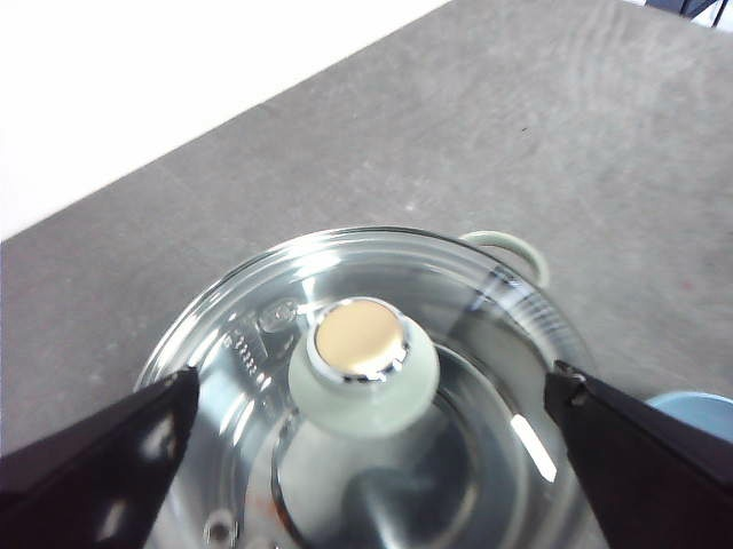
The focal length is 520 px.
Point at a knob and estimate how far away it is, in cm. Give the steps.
Location: (363, 364)
Edge pixels: (307, 332), (422, 413)
Span in pixels = √((422 − 307)² + (413 − 332)²) = 141 px
Actual span ≈ 6.3 cm
Distance from the camera = focal length × actual span / span in pixels = 520 × 6.3 / 141 = 23.2 cm
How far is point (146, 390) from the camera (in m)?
0.113
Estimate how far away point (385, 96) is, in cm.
68.7
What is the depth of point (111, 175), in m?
0.607
